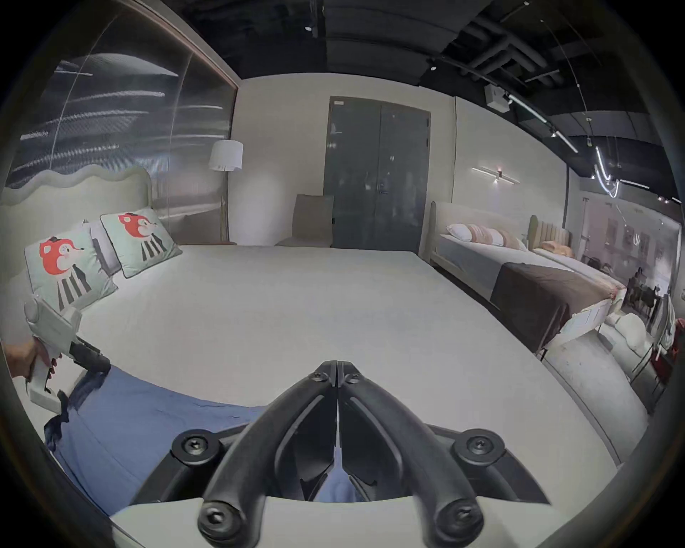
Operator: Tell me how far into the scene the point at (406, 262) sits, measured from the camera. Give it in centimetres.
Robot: 103.5
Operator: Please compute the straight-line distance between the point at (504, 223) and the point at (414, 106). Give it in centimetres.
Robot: 228.8
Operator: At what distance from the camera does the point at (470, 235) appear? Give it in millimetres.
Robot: 2200
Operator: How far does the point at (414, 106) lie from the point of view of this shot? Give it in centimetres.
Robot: 212.0
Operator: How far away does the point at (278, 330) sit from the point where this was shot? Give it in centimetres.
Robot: 43.3
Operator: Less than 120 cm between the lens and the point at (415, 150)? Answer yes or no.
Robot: No
